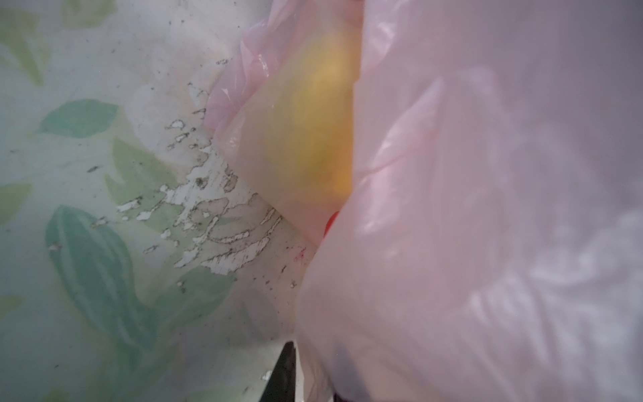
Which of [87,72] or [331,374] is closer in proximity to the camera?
[331,374]

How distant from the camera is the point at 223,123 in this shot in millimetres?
124

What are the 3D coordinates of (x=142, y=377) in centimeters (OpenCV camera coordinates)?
(-7.4, 6.4, 9.7)

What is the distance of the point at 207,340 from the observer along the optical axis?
11.0cm

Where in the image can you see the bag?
(470,208)

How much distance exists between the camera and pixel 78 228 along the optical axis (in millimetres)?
95

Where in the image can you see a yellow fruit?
[313,115]

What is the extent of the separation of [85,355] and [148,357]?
22 mm

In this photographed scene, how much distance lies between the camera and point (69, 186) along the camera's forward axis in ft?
0.313

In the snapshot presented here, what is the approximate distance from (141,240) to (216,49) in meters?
0.109

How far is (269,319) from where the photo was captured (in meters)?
0.125

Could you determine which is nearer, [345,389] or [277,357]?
[345,389]

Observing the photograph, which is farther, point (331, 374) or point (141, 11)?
point (141, 11)

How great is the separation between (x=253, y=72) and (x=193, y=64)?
3.3 cm

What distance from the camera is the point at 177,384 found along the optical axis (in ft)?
0.336

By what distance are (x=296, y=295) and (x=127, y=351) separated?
0.080 meters

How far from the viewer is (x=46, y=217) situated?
0.298 ft

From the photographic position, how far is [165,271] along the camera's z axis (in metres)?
0.106

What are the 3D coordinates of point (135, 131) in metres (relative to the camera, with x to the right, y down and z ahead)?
(-0.086, -0.040, 0.109)
